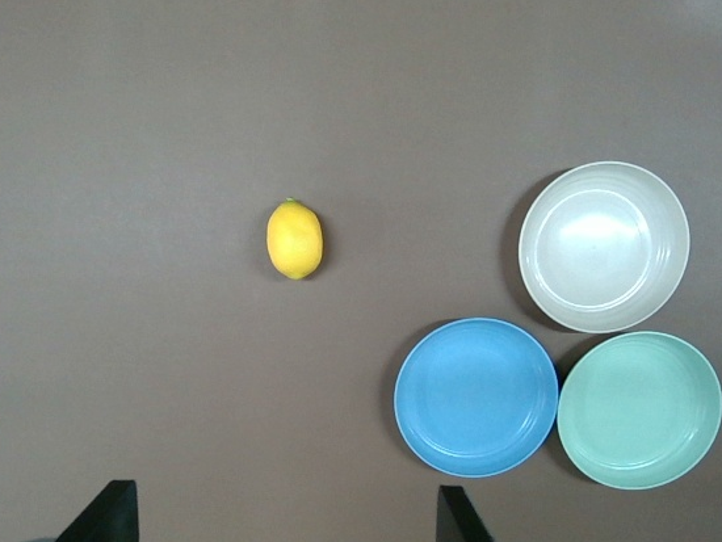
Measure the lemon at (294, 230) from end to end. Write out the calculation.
Actual span ~ 8.9 cm
Endpoints: (294, 200), (294, 278)
Span in the image = 278 - 200 = 78 px
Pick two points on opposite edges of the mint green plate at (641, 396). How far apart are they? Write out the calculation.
Actual span ~ 19.6 cm
Endpoints: (639, 332), (639, 488)
Span in the image = 488 - 332 = 156 px
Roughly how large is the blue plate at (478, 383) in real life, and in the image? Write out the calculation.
Actual span ~ 19.7 cm
Endpoints: (394, 397), (557, 397)
Span in the image = 557 - 394 = 163 px
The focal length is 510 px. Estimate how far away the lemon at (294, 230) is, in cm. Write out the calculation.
Distance = focal length * actual span / span in the image = 510 * 8.9 / 78 = 58.2 cm
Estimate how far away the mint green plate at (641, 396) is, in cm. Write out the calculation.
Distance = focal length * actual span / span in the image = 510 * 19.6 / 156 = 64.1 cm
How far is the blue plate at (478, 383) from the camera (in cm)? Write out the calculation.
Distance = focal length * actual span / span in the image = 510 * 19.7 / 163 = 61.6 cm
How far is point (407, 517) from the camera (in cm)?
65.6
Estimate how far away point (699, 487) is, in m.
0.645
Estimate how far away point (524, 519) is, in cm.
65.3
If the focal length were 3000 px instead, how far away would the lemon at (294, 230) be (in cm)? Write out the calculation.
Distance = focal length * actual span / span in the image = 3000 * 8.9 / 78 = 342.3 cm
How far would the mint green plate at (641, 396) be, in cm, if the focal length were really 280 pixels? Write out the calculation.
Distance = focal length * actual span / span in the image = 280 * 19.6 / 156 = 35.2 cm
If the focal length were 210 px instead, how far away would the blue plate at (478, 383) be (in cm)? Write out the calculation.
Distance = focal length * actual span / span in the image = 210 * 19.7 / 163 = 25.4 cm
